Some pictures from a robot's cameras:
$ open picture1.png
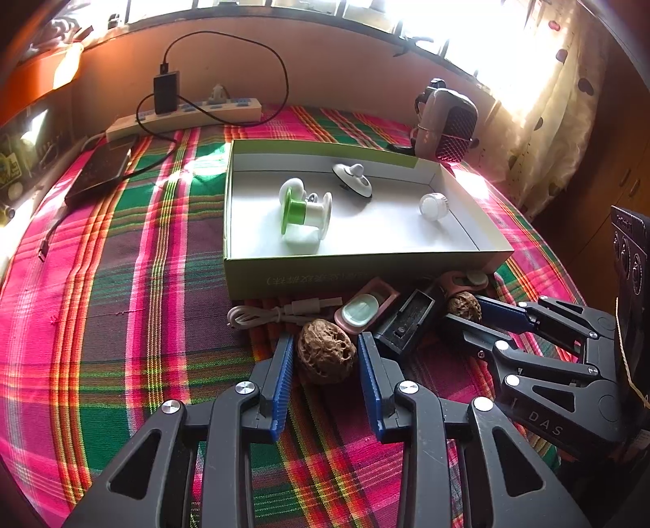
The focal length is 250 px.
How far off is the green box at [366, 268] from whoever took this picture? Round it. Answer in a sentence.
The depth at the green box at [366, 268] is 14 centimetres.
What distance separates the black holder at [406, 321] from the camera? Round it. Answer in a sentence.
The black holder at [406, 321] is at a depth of 13 centimetres.
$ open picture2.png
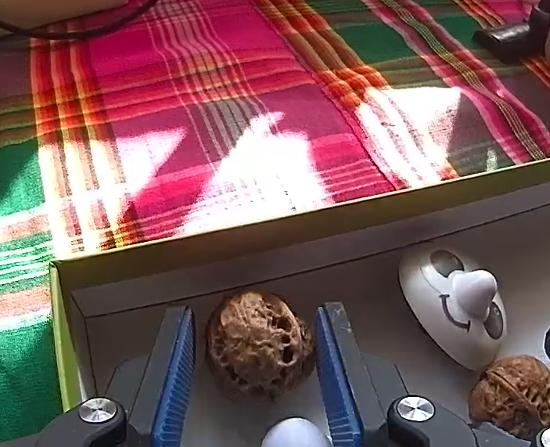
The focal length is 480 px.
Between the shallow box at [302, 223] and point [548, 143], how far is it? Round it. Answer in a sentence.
The distance separating point [548, 143] and the shallow box at [302, 223] is roughly 16 centimetres.
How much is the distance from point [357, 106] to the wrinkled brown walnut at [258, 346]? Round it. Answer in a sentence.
The 3D distance between point [357, 106] and the wrinkled brown walnut at [258, 346] comes to 13 centimetres.
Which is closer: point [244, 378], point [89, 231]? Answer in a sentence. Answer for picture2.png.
Of point [244, 378] and point [89, 231], the camera is closer to point [244, 378].
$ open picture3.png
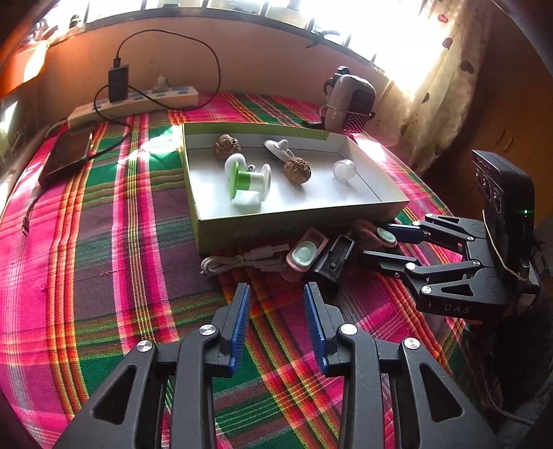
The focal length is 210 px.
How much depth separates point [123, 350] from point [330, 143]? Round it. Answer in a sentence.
The depth gap between point [123, 350] and the farther point [330, 143] is 21 centimetres.
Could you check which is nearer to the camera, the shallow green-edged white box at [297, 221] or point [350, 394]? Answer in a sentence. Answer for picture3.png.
The nearer to the camera, of the shallow green-edged white box at [297, 221] and point [350, 394], is point [350, 394].
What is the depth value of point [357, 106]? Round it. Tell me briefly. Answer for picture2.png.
The depth at point [357, 106] is 21 centimetres.
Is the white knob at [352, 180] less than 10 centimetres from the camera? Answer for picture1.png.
No
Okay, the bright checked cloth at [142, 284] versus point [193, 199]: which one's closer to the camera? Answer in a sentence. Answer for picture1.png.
Comparing the bright checked cloth at [142, 284] with point [193, 199], the nearer to the camera is the bright checked cloth at [142, 284].
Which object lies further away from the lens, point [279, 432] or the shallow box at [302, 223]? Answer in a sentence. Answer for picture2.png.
Of point [279, 432] and the shallow box at [302, 223], the one farther from the camera is the shallow box at [302, 223].
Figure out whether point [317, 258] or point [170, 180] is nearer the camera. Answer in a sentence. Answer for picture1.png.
Of point [170, 180] and point [317, 258], nearest the camera position is point [317, 258].
